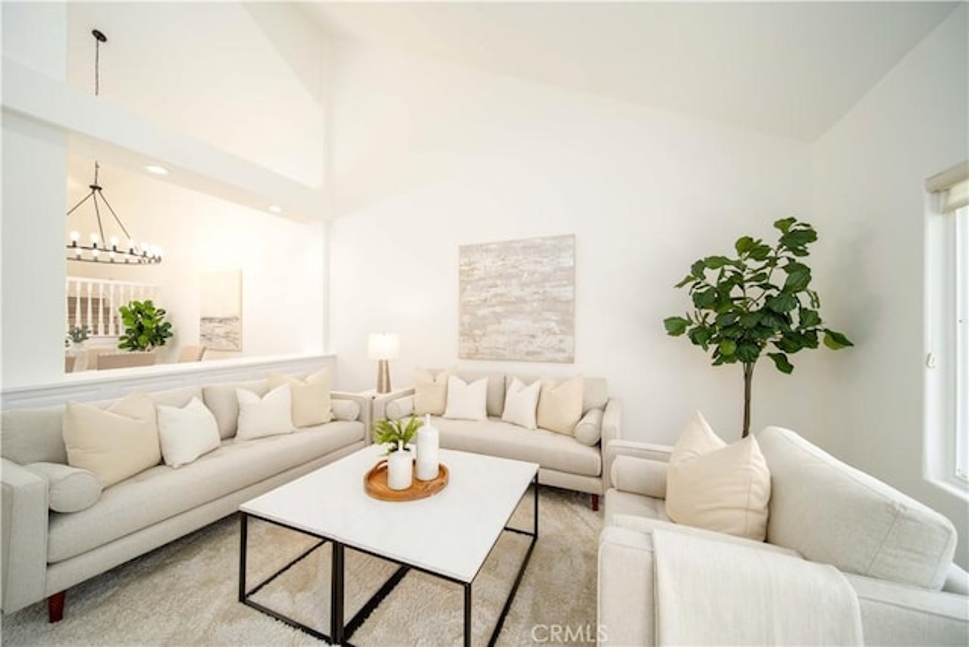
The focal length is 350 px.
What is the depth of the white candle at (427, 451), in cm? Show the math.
Endpoints: (427, 414), (427, 481)
True span ≈ 33.1 cm
Span in pixels = 481 - 414 = 67 px
Distance from the camera = focal length * true span / span in pixels = 350 * 33.1 / 67 = 172.9 cm
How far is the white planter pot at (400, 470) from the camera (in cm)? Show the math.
Endpoints: (399, 449), (399, 490)
True span ≈ 19.3 cm
Span in pixels = 490 - 449 = 41 px
Distance from the camera = focal length * true span / span in pixels = 350 * 19.3 / 41 = 164.8 cm
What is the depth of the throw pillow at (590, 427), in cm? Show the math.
Endpoints: (592, 408), (591, 446)
True span ≈ 26.3 cm
Span in pixels = sqrt((592 - 591)^2 + (446 - 408)^2) = 38 px
Distance from the camera = focal length * true span / span in pixels = 350 * 26.3 / 38 = 242.2 cm
